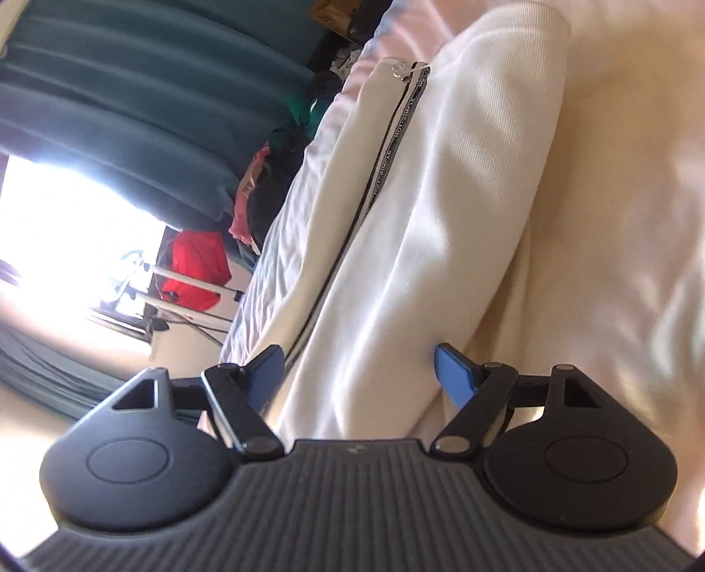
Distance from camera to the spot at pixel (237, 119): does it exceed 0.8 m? Yes.
